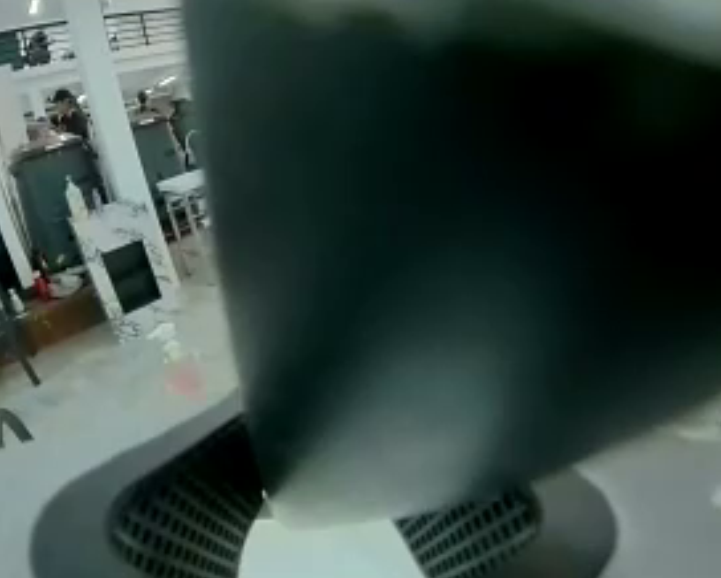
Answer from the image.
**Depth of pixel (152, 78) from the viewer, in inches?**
Somewhere near 262.5 in.

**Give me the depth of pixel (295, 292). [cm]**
Looks like 6.4 cm.

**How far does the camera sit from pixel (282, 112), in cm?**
Pixel (282, 112) sits about 5.6 cm away.

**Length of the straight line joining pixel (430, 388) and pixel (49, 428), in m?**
2.288 m

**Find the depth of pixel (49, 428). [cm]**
Somewhere near 163.5 cm.

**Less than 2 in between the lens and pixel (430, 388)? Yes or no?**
no

